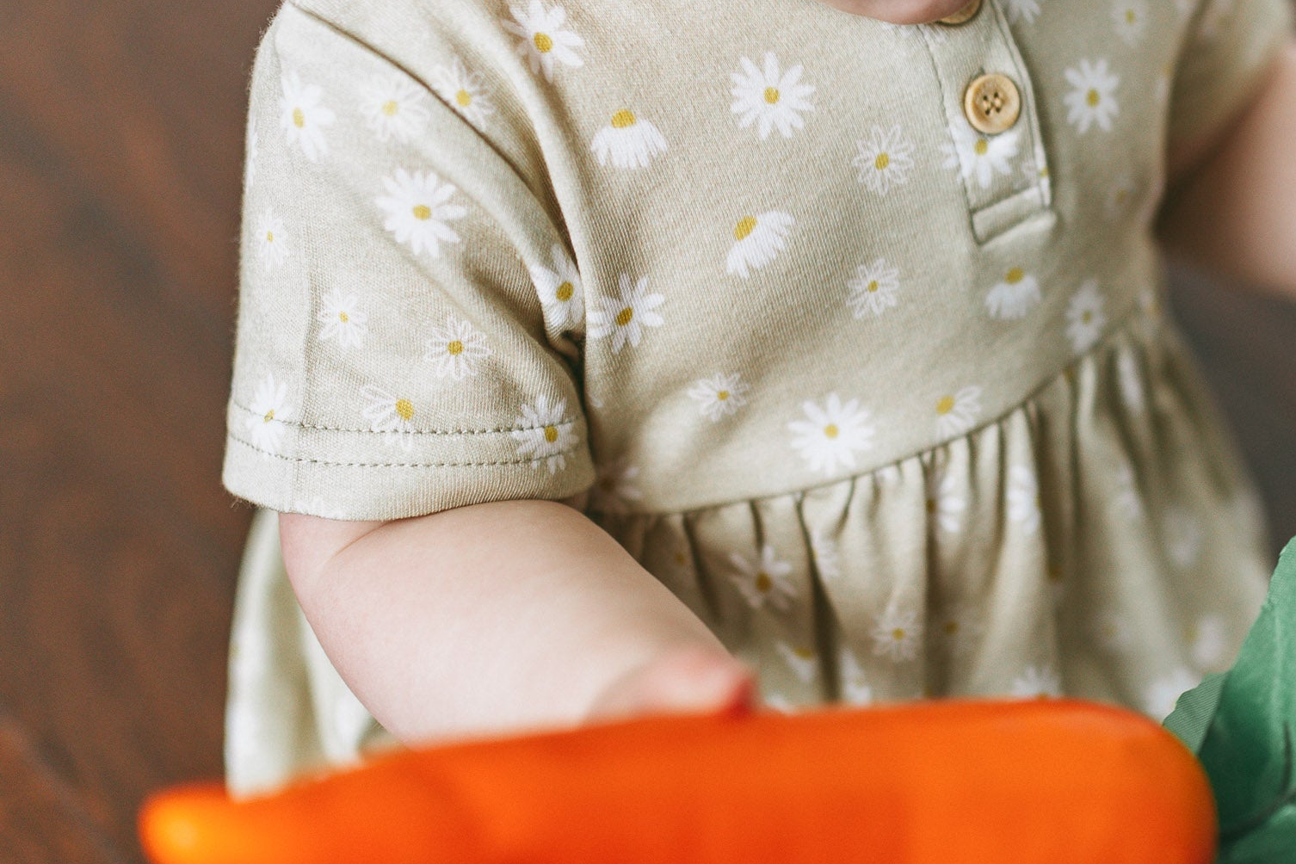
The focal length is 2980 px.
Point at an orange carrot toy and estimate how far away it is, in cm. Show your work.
Position in the image: (749, 823)
Endpoints: (141, 823), (1207, 823)
Apparent size = 1207 - 141 = 1066 px
True size ≈ 17.5 cm
Depth = focal length · true size / apparent size = 2980 · 17.5 / 1066 = 48.9 cm
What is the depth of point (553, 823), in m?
0.474
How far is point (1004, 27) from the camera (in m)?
0.645
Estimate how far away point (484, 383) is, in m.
0.606
